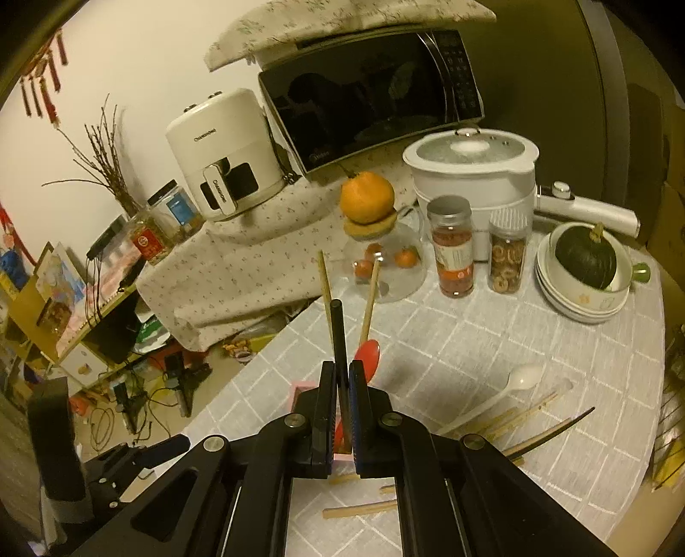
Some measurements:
> How far is the surface at column 543, row 282 from where the picture was taken? No need to be exact.
Approx. 301 mm.
> What's the camera's distance to the surface at column 538, row 139? No need to be exact.
Approx. 464 mm.
> What's the extra depth of the surface at column 515, row 425 beyond the surface at column 424, row 502? No need to be exact.
Approx. 185 mm.
> Measured from the camera, is the surface at column 279, row 354 farther than the surface at column 260, row 285? (Y/N)
N.
> depth from camera for the surface at column 339, row 241
No need to be exact.
Approx. 638 mm.
> Checking: how far is the surface at column 260, row 285 from the surface at column 515, row 425? No need to be exact.
Approx. 622 mm.
